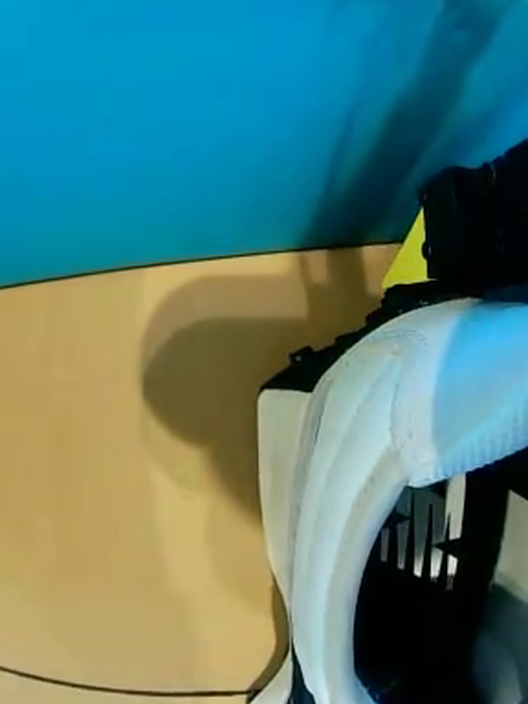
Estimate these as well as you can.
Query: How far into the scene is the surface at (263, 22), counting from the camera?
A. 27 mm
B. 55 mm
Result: B
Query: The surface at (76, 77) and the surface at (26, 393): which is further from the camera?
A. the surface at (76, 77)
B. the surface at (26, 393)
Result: B
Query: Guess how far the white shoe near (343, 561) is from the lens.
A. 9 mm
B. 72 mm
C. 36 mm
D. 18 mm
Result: B
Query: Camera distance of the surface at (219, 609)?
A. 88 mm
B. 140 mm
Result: B
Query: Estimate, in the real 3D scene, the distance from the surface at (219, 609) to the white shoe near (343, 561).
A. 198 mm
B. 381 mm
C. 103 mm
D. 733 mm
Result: C
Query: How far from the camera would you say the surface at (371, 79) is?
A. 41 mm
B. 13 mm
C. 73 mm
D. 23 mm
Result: C
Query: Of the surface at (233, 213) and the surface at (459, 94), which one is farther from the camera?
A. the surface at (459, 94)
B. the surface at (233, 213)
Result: B
